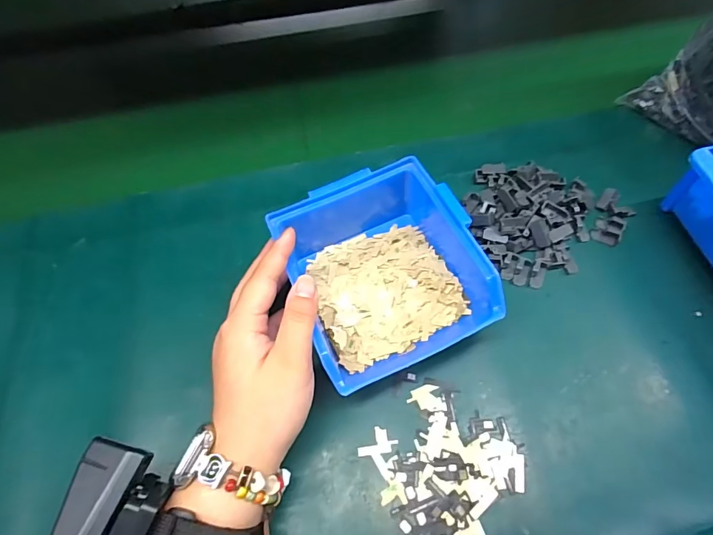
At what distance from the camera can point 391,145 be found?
42.3 centimetres

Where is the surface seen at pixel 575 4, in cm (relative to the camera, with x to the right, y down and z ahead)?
(41.0, -49.3, 76.3)

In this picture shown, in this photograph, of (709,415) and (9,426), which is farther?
(9,426)

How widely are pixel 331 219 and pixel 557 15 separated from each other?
745mm

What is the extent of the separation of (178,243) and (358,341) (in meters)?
0.189

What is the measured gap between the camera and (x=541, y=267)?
327 millimetres

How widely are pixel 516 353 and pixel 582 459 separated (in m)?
0.078

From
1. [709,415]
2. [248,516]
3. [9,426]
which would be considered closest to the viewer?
[248,516]

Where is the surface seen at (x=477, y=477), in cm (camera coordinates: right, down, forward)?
(7.8, 13.4, 26.3)

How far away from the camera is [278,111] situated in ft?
1.518

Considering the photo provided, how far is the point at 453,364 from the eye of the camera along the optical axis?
30.3 centimetres

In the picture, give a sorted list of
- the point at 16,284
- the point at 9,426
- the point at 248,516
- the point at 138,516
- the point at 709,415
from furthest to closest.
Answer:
the point at 16,284
the point at 9,426
the point at 709,415
the point at 248,516
the point at 138,516

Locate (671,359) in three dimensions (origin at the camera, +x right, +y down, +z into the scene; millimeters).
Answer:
(228, 66, 290)

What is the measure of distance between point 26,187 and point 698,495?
57.9cm

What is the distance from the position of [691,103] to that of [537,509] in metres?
0.366

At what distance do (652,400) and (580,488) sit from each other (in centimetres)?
8.2

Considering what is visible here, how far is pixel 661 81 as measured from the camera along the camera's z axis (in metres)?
0.388

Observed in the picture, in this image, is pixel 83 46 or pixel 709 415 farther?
pixel 83 46

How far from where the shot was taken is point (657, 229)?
1.118 ft

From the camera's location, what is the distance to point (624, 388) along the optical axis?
0.935ft

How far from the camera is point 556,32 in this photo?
80.9 cm

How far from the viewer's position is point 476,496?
25.9 centimetres

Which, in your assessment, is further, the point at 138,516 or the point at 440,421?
the point at 440,421
